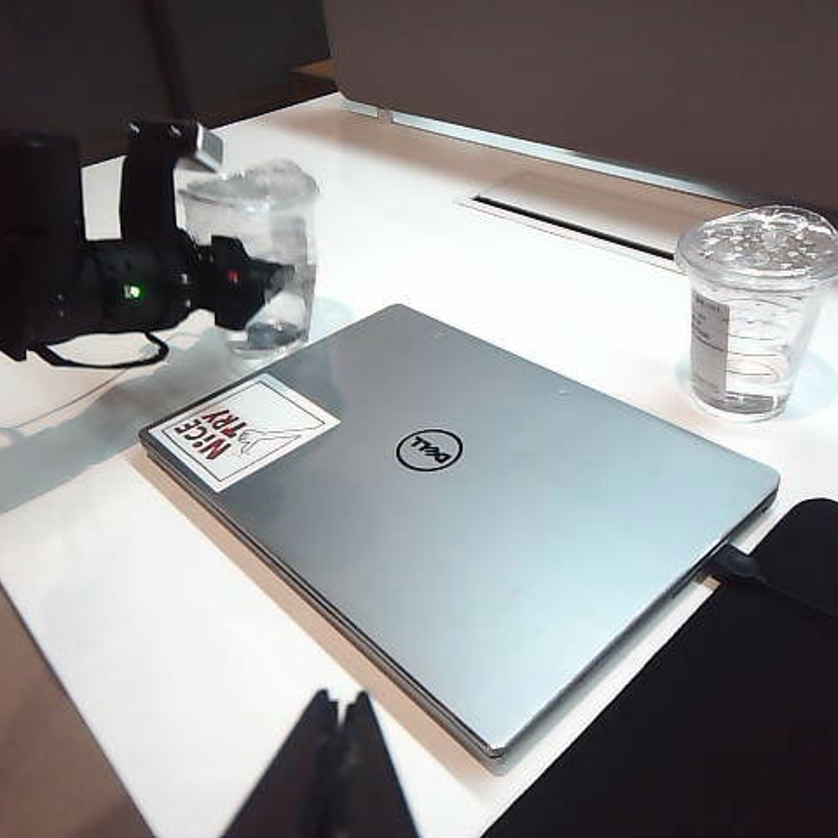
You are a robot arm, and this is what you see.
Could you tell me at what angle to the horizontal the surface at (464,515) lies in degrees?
0°

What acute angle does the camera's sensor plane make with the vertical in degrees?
35°

